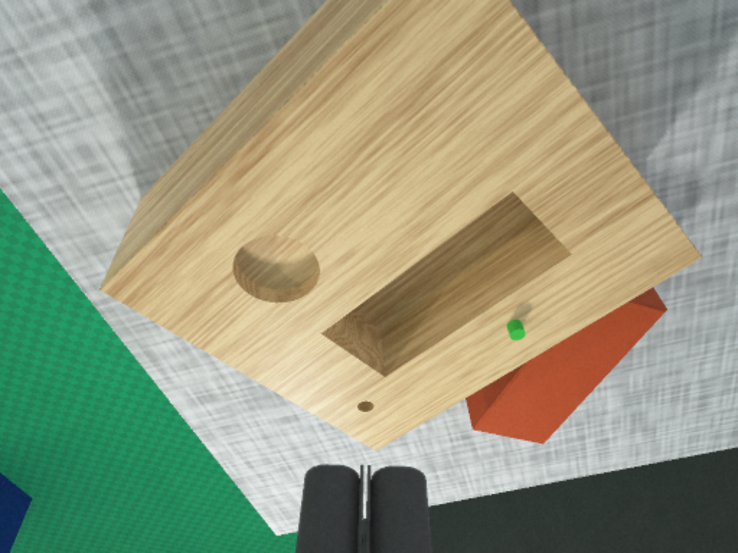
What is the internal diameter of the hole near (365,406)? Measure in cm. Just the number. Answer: 0.9
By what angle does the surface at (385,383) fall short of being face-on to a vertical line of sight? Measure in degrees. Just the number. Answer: 0
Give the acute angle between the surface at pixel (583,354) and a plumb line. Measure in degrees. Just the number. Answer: 90
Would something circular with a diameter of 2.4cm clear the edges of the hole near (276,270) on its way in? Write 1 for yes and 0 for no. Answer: 1
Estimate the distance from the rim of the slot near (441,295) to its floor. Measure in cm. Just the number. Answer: 3.5
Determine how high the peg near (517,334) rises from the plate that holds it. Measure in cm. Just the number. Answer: 0.7
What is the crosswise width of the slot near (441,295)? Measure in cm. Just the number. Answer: 4.8
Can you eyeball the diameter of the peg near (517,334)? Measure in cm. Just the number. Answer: 0.8
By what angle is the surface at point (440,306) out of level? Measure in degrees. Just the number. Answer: 90
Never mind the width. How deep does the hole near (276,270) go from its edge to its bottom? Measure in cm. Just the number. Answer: 1.0
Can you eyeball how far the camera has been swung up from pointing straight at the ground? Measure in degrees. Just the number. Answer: 40
